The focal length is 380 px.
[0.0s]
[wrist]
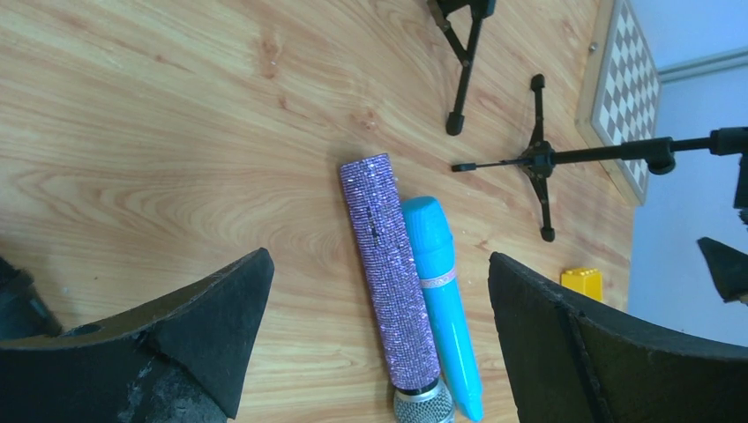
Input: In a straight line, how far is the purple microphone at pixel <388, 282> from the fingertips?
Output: Approximately 13.8 centimetres
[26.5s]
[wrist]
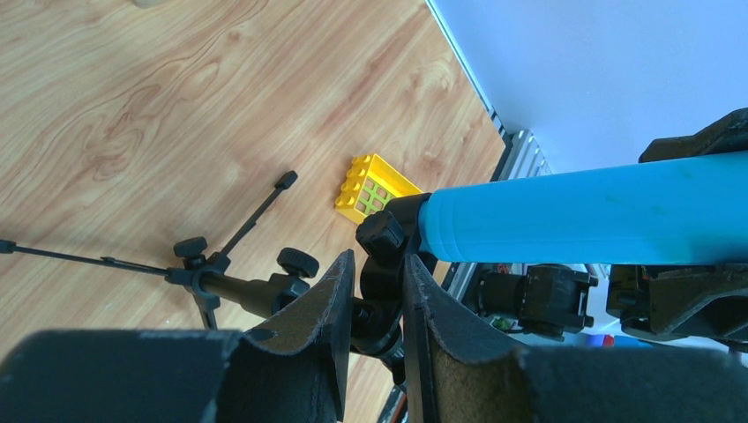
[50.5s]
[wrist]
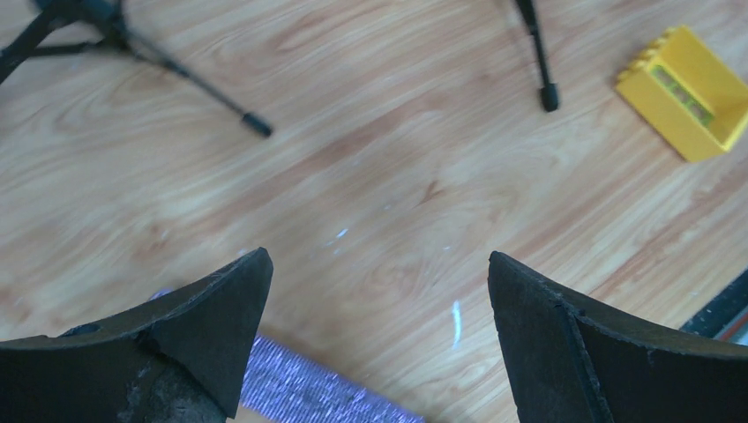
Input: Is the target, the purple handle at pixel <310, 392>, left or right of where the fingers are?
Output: Left
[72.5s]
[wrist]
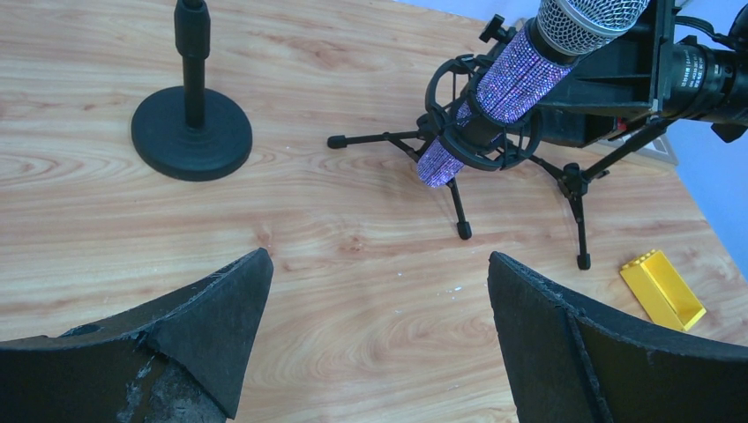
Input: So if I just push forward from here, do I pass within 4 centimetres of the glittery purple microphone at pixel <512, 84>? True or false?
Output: False
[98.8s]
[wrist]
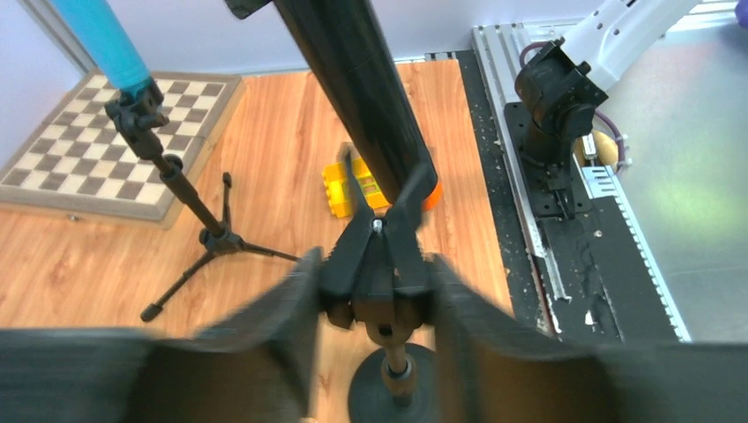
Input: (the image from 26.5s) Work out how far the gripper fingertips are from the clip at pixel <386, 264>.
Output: Approximately 0.5 centimetres
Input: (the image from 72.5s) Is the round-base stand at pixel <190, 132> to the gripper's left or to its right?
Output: Left
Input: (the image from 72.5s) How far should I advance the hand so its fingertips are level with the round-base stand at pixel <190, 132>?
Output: Approximately 21.1 centimetres
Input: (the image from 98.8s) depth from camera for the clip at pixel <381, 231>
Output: Approximately 13.9 centimetres
